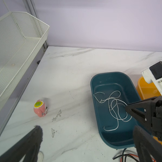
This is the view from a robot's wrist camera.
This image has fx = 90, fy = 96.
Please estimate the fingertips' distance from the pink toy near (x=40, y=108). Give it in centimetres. 26.9 cm.
